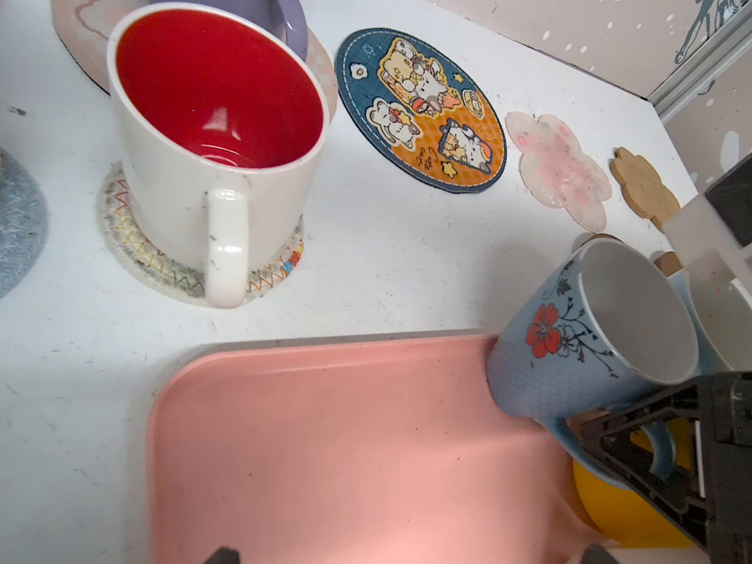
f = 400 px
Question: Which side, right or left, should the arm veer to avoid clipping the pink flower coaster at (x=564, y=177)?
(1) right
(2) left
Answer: 2

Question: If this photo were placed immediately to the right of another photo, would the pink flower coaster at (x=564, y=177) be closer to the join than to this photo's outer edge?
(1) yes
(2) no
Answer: 2

